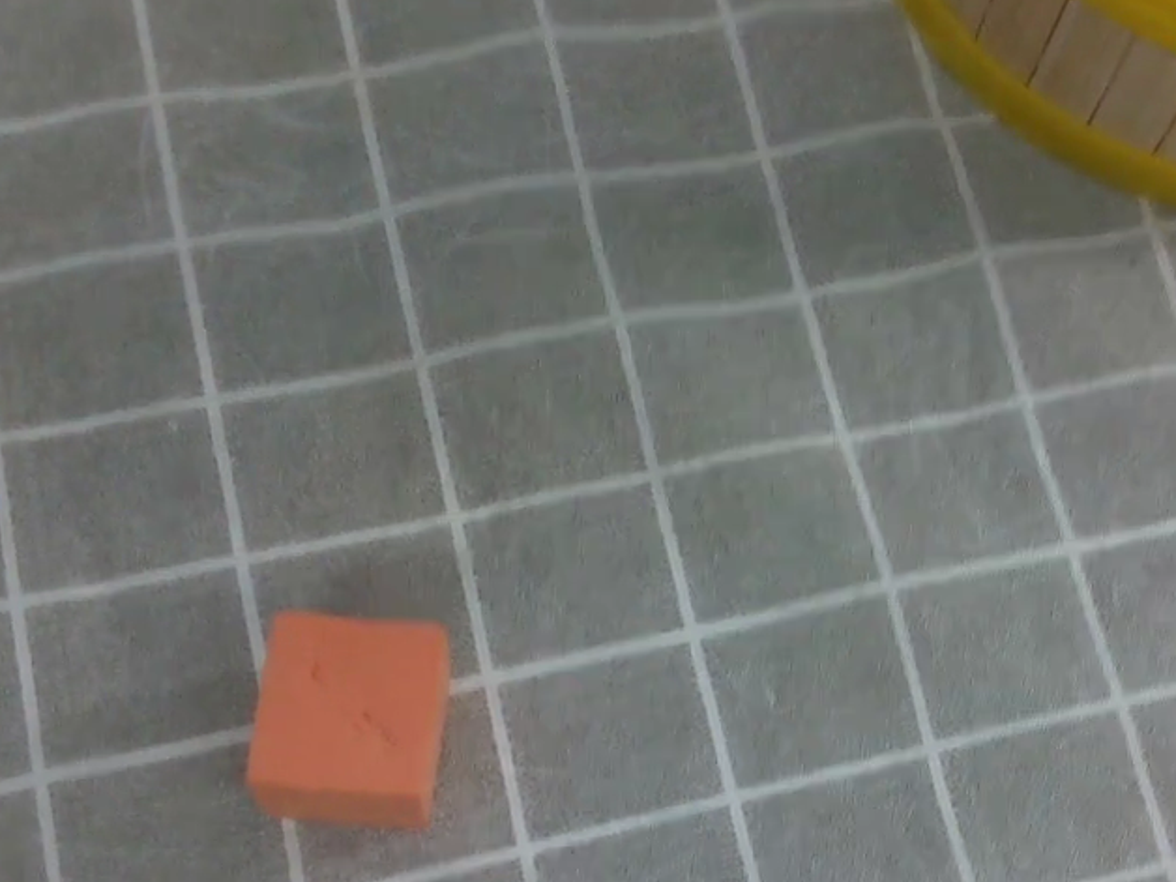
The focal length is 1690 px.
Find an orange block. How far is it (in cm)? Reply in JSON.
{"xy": [354, 680], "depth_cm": 34.7}
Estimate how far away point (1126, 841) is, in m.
0.399
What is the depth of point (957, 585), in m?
0.413
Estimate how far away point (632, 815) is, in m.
0.383
